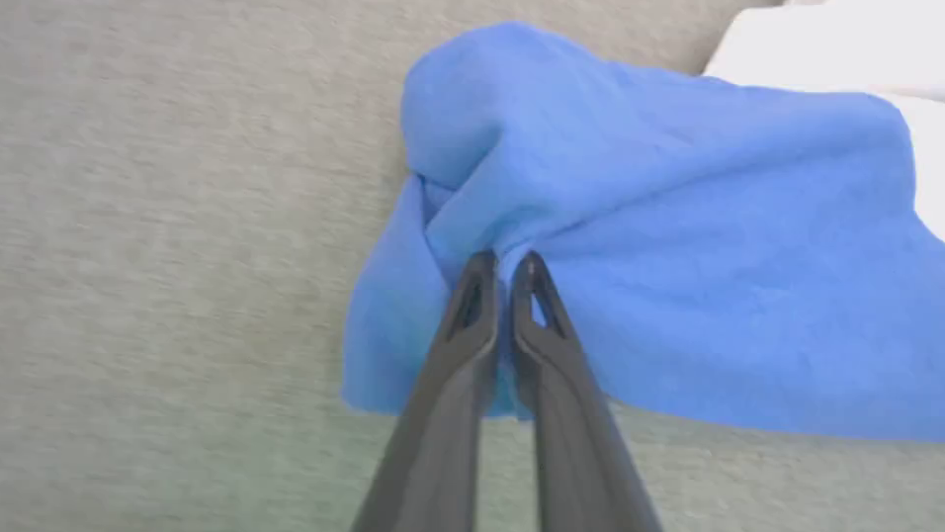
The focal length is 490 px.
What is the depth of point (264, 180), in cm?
16.4
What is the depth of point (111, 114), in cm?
16.5
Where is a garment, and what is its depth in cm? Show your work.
Position in the image: (780, 310)
Edge pixels: (729, 423), (748, 87)
Apparent size = √((748 − 729)² + (423 − 87)²) = 337 px
Physical size ≈ 10.6 cm
Distance = focal length × physical size / apparent size = 490 × 10.6 / 337 = 15.4 cm
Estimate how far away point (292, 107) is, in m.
0.175
